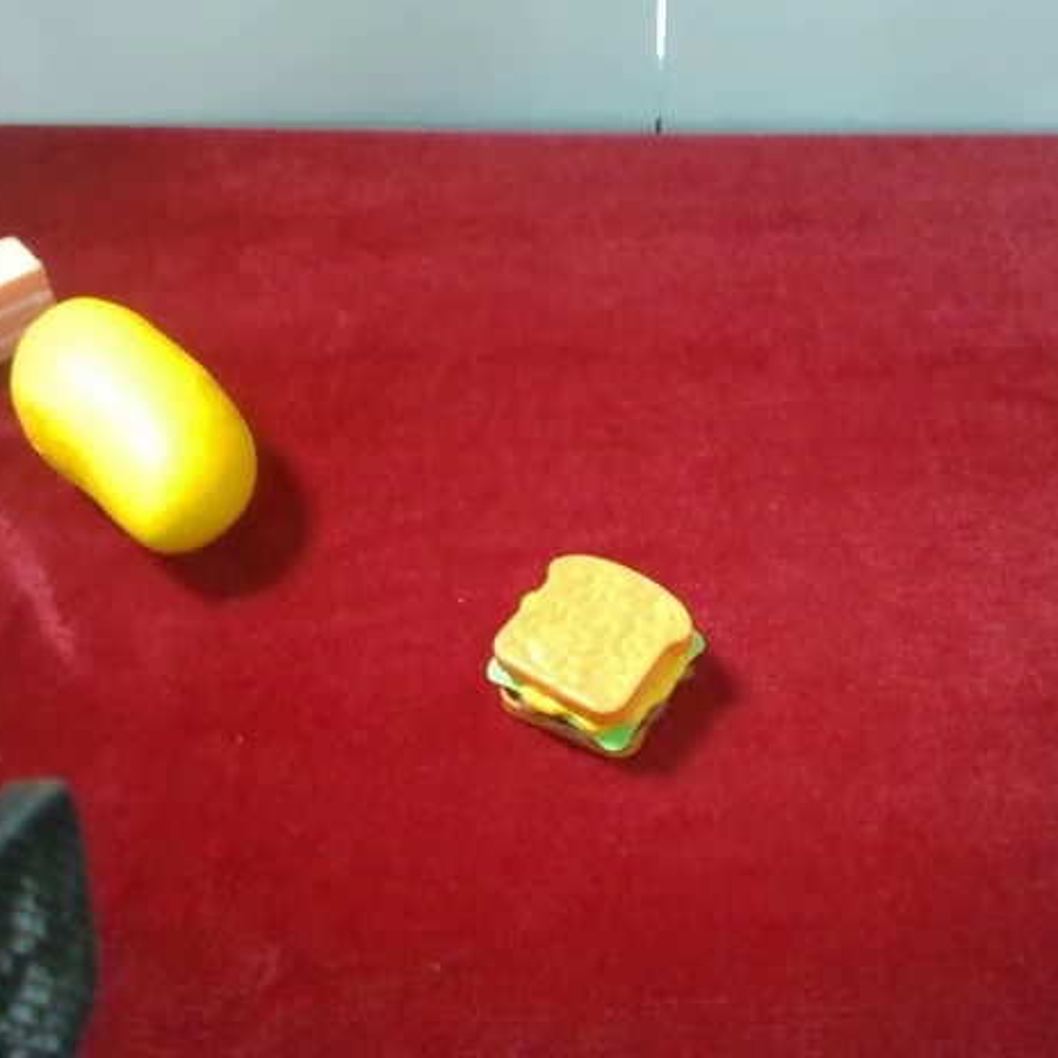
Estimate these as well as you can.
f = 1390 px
width of the toy sandwich seen at (596, 648) in scene ... 5.4 cm
gripper opening for the mango ... 5.8 cm
